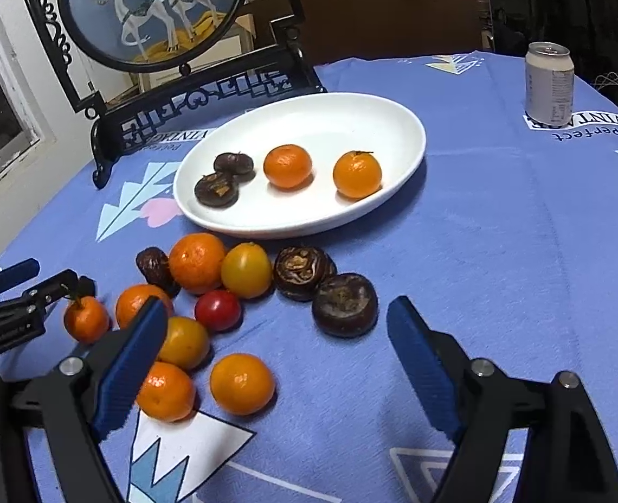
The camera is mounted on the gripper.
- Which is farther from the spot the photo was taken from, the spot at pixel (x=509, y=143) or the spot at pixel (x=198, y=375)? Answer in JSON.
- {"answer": "spot at pixel (x=509, y=143)"}
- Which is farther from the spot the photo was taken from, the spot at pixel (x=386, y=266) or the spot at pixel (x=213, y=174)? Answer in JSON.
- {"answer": "spot at pixel (x=213, y=174)"}
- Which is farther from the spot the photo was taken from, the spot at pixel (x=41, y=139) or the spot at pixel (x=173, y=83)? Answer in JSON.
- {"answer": "spot at pixel (x=41, y=139)"}
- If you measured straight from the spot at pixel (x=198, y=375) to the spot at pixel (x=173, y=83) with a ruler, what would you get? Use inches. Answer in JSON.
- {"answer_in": 17.2}
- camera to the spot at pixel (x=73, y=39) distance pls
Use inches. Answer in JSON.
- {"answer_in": 13.4}
